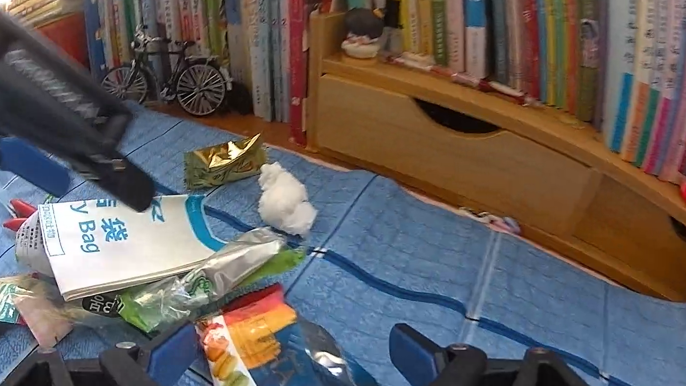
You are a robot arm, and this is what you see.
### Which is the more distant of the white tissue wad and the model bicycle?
The model bicycle

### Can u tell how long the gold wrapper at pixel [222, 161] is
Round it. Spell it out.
Seven centimetres

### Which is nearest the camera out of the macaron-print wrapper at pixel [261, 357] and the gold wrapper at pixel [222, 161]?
The macaron-print wrapper

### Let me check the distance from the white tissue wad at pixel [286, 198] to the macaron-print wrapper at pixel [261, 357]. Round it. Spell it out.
Twelve centimetres

